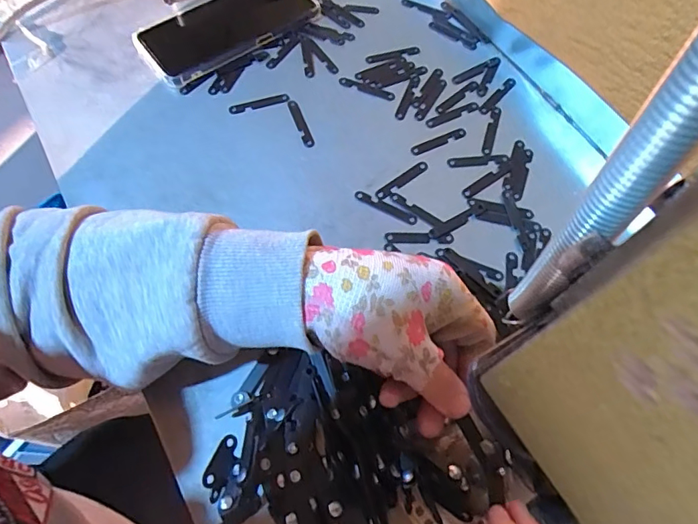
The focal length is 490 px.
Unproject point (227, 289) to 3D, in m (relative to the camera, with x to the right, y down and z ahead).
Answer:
(-0.062, 0.014, 0.251)

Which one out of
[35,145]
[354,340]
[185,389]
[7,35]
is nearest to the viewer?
[354,340]

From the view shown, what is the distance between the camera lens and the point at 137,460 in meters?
0.452

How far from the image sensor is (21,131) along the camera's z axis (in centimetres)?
144.7

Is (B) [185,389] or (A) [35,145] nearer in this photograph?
(B) [185,389]

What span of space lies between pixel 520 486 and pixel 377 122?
0.938 ft

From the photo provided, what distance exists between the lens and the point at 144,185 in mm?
385

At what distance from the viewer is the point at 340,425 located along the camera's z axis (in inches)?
11.79

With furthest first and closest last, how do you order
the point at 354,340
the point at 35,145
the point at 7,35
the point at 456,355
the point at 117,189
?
the point at 35,145, the point at 7,35, the point at 117,189, the point at 456,355, the point at 354,340

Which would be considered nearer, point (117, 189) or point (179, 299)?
point (179, 299)

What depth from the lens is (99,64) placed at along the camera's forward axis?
43.8 centimetres

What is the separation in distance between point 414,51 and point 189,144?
0.721 feet

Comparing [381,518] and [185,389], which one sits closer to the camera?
[381,518]

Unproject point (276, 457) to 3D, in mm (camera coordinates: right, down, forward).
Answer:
(-42, 113, 290)

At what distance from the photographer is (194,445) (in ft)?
1.011

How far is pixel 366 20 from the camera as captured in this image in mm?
463

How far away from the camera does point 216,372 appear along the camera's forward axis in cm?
32.5

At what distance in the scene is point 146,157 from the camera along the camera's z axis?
15.53 inches

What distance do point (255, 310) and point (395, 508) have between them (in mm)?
150

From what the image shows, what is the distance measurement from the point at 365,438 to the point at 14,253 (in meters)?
0.223

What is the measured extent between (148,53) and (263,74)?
0.348 feet

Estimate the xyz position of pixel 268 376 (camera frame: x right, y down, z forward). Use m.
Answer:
(-0.052, 0.074, 0.321)

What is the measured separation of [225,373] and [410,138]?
0.233 m
